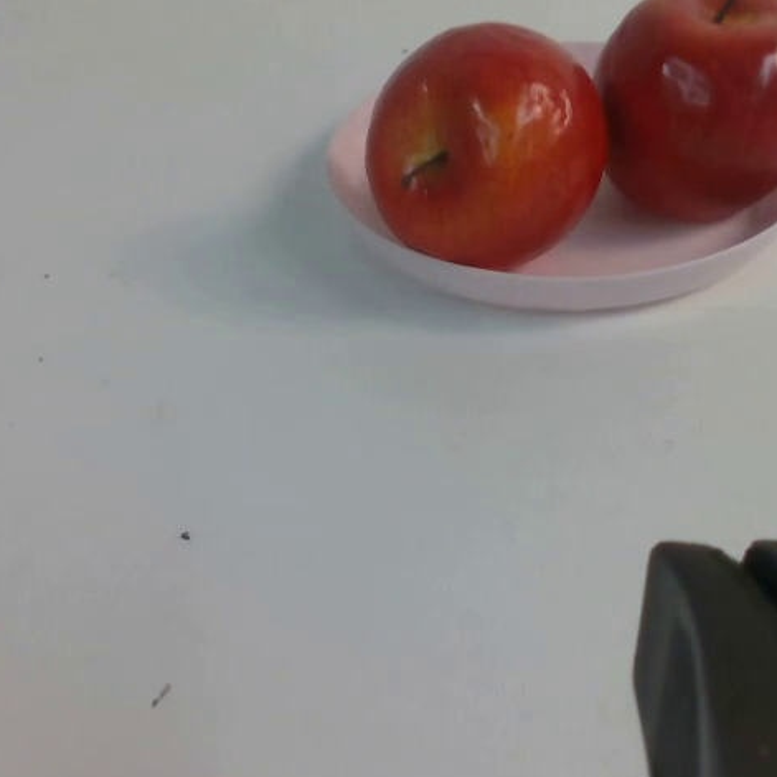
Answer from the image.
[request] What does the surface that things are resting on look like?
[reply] A plain white surface with small dark marks
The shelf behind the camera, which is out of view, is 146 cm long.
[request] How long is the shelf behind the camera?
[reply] 146 cm
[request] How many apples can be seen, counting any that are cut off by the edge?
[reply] Two apples
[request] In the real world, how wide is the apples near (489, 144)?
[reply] 7.7 cm
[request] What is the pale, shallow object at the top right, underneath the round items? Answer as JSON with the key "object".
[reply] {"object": "pale pink plate"}
